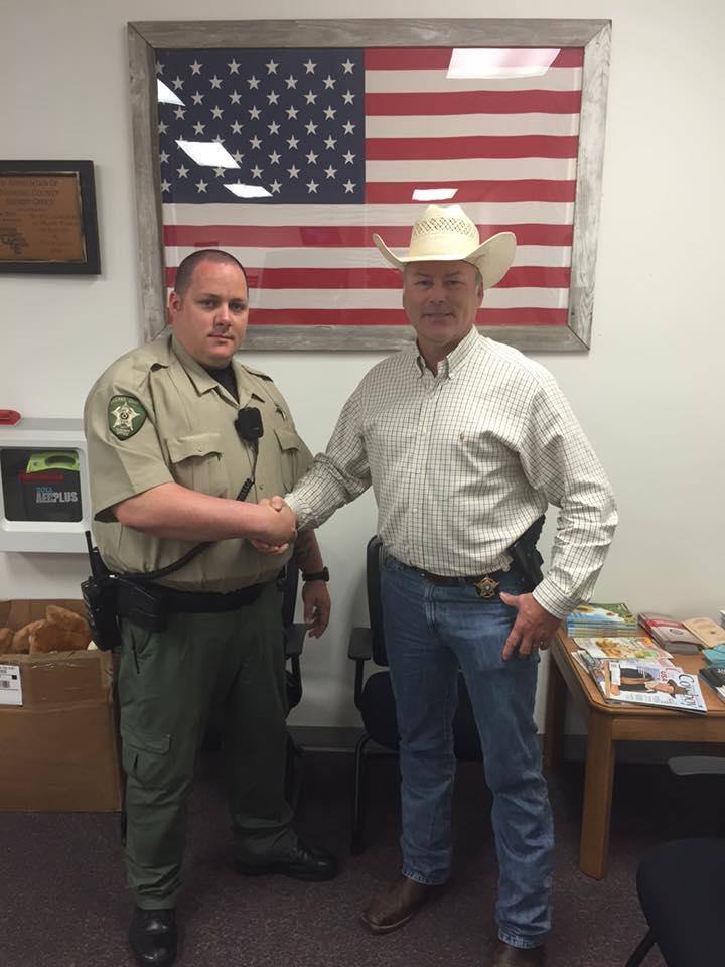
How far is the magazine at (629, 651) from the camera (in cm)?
227.5
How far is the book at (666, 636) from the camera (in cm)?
234.4
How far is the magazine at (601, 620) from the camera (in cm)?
238.9
